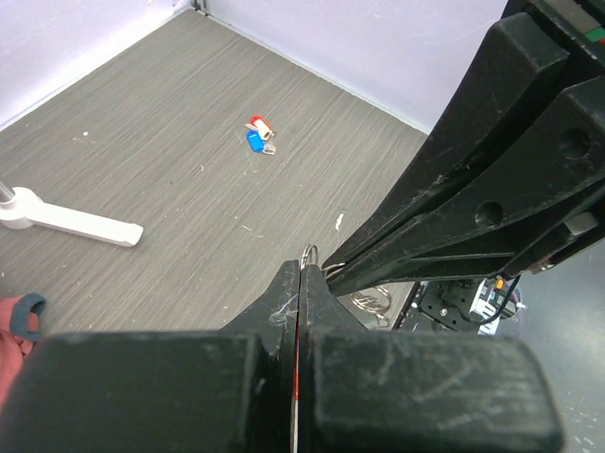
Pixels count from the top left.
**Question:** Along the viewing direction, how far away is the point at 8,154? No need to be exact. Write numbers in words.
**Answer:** twenty-three inches

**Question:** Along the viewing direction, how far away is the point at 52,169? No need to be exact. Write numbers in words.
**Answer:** twenty-three inches

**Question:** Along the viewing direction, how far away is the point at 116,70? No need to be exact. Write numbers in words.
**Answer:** twenty-eight inches

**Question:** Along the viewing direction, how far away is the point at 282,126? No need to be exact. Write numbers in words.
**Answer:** twenty-seven inches

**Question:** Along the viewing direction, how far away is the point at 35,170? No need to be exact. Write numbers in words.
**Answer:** twenty-three inches

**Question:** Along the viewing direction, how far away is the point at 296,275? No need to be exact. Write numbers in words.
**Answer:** five inches

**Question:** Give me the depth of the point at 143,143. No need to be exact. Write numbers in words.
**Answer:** twenty-five inches

